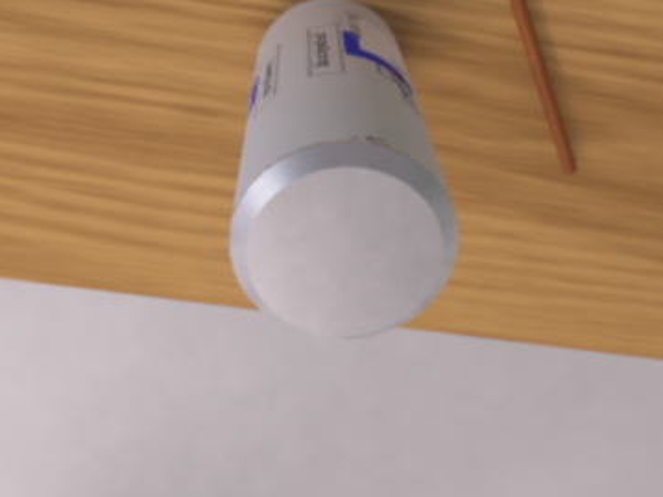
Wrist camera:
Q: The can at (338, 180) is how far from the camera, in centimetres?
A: Around 16.9 centimetres.
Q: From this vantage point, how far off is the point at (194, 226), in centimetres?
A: Around 32.6 centimetres.
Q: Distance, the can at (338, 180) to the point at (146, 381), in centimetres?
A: Around 23.4 centimetres.
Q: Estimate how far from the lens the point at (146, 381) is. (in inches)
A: Around 14.6 inches.
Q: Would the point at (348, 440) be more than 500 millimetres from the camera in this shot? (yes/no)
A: No.
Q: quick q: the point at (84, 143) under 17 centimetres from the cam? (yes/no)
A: No.
